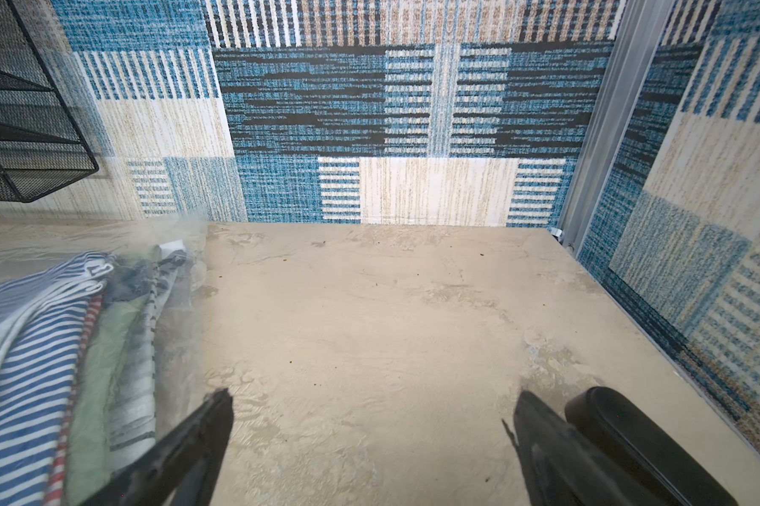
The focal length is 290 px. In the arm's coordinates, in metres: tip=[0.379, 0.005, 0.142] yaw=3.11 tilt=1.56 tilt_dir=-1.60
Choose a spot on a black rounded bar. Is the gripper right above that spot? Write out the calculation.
Black rounded bar: at (623, 438)
Going straight down, the gripper lands: below the image
Offset right in the image ≈ 0.129 m
Offset up in the image ≈ 0.031 m
Image right, in the arm's axes = (cos(yaw), sin(yaw)) = (cos(3.11), sin(3.11)) = (-1.000, 0.032)
Image up, in the arm's axes = (-sin(yaw), cos(yaw)) = (-0.032, -1.000)
Move = offset right · image right + offset up · image up = 0.129 · (-1.000, 0.032) + 0.031 · (-0.032, -1.000) = (-0.130, -0.027) m
Target = tip + move = (0.379, 0.005) + (-0.130, -0.027) = (0.249, -0.022) m
Length of the move = √((-0.130)² + (-0.027)²) = 0.133 m
Lined up (within 0.02 m)? 0.133 ≥ 0.02, so no
